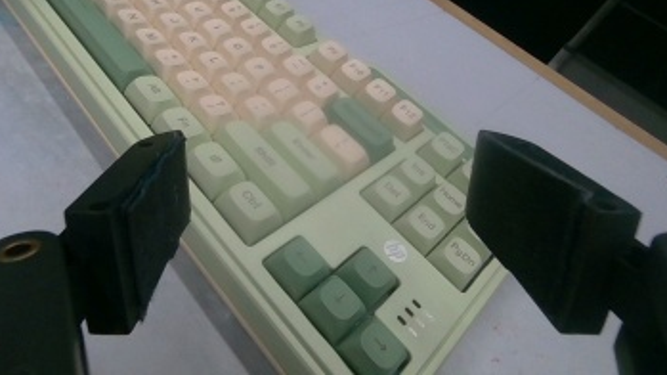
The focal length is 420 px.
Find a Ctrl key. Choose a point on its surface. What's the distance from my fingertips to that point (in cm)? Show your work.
Where the fingertips would meet: pixel (328, 169), depth ≈ 11.2 cm
Ctrl key: pixel (247, 207), depth ≈ 15.7 cm
Forward = object depth − fingertip depth = 15.7 − 11.2 = 4.5 cm
Right of the fingertips ≈ -2.7 cm
Down from the fingertips ≈ 1.7 cm
Distance = √(forward² + right² + down²) = √(4.5² + (-2.7)² + 1.7²) = 5.5 cm
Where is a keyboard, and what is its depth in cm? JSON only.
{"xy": [350, 268], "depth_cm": 15.2}
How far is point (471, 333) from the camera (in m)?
0.18
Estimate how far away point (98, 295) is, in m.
0.07
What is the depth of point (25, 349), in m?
0.05
